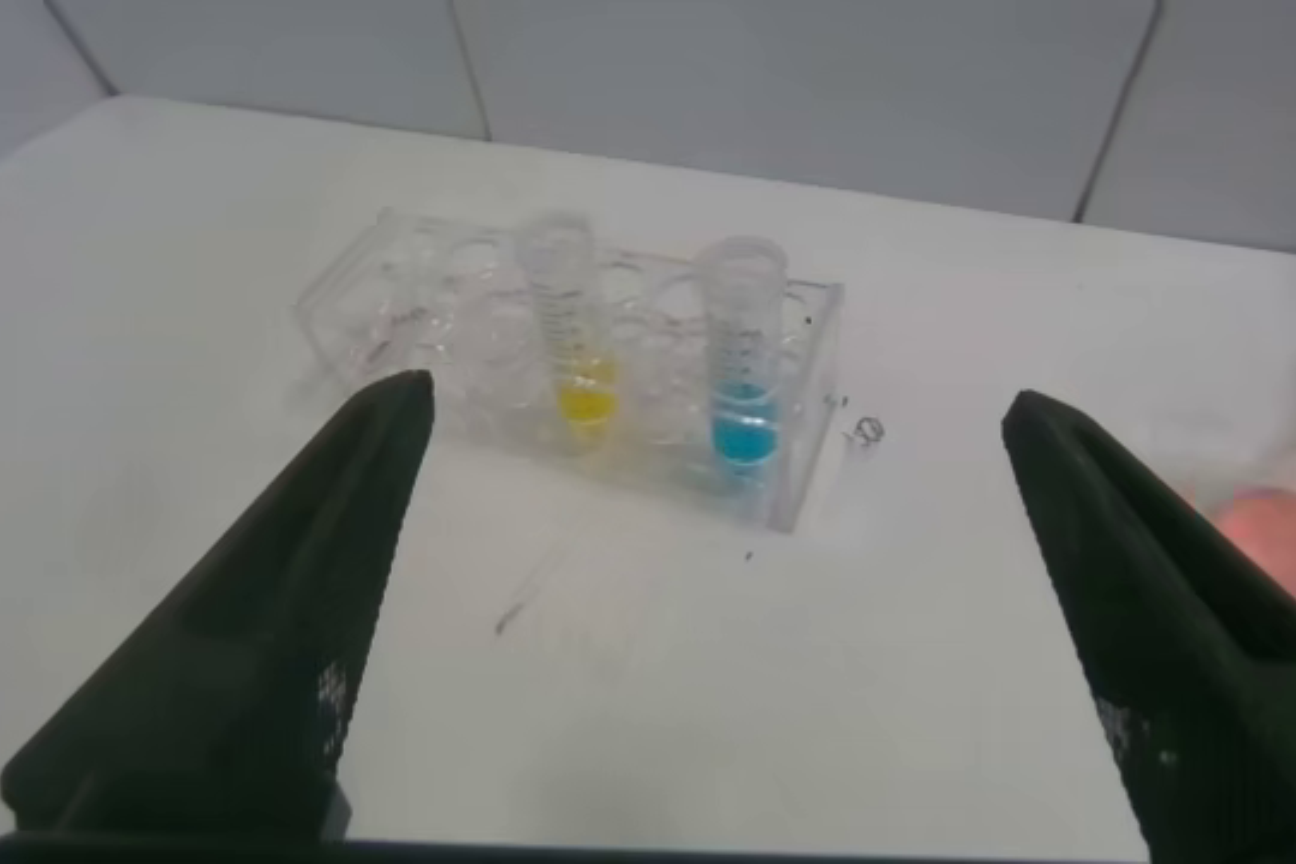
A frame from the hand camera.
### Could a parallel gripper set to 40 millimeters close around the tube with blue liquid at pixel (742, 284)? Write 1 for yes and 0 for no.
1

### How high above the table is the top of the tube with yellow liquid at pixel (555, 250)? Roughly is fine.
119 millimeters

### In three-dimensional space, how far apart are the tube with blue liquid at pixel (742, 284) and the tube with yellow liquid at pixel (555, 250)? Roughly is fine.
73 millimeters

